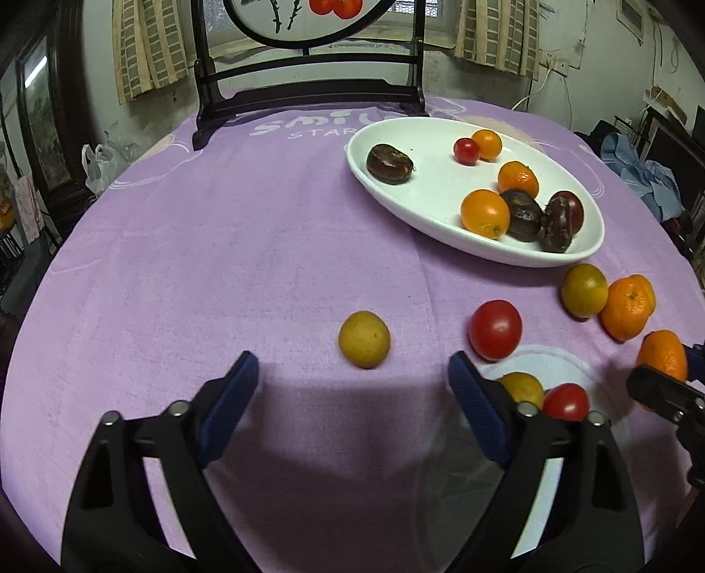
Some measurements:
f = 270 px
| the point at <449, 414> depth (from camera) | 11.3 cm |
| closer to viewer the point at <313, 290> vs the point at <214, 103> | The point at <313, 290> |
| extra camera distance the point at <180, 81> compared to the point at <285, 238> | 51.2 cm |
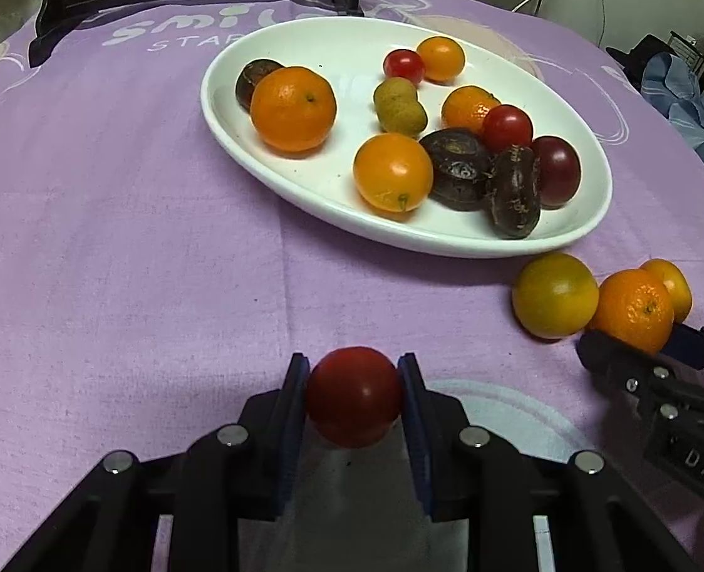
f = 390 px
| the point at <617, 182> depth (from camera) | 24.3 cm |
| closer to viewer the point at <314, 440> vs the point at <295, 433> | The point at <295, 433> |
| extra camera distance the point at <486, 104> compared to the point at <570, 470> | 13.2 cm |
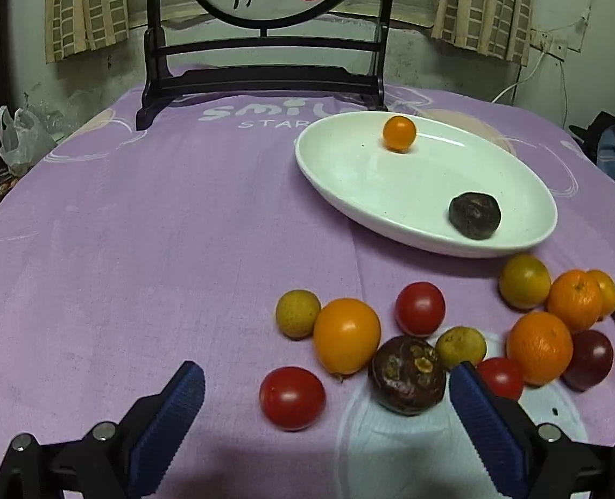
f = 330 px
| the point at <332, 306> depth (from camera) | 16.3 cm |
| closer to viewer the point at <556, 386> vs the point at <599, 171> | The point at <556, 386> |
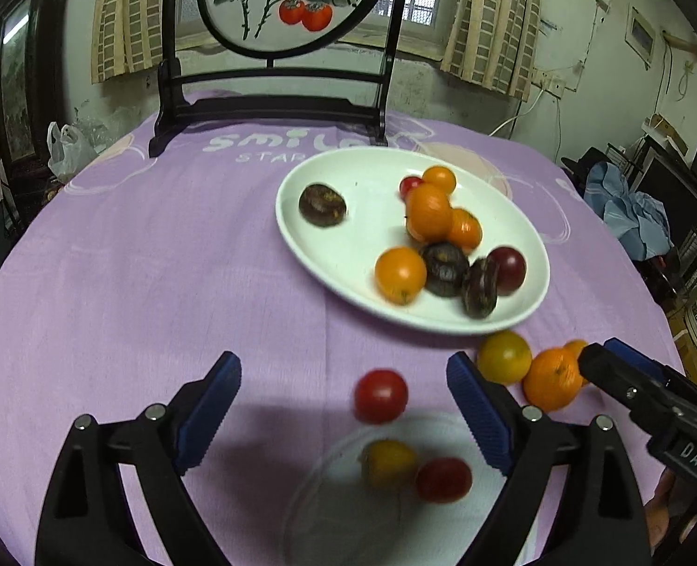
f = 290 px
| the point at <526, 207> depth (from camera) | 32.9 cm |
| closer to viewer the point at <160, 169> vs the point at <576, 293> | The point at <576, 293> |
